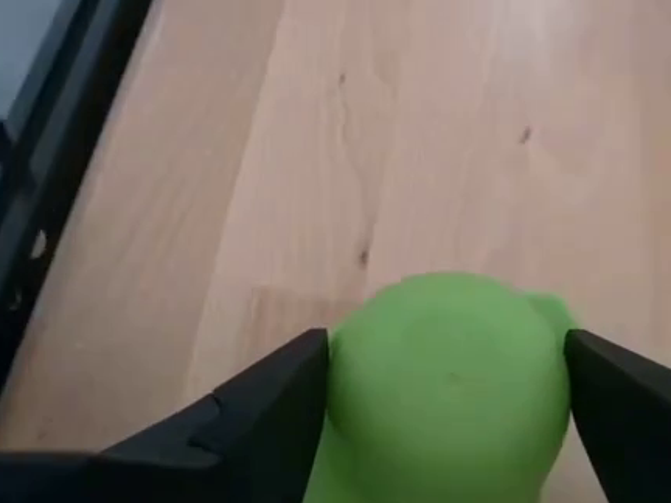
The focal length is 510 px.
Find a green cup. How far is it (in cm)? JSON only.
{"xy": [446, 393], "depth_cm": 9.3}
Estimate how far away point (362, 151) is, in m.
0.172
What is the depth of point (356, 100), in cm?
17.9
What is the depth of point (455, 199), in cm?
17.0
